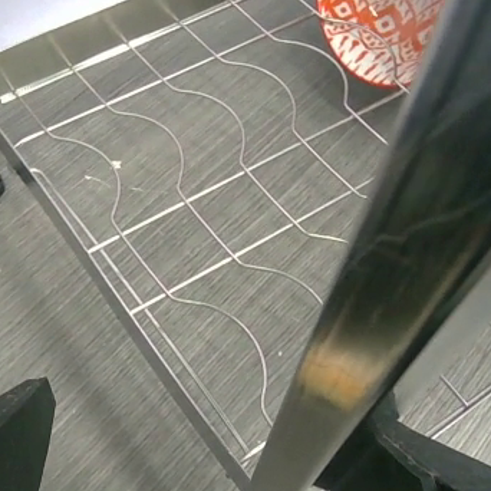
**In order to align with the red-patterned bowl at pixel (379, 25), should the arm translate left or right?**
Right

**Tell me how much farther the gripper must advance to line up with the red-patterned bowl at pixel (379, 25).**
28.5cm

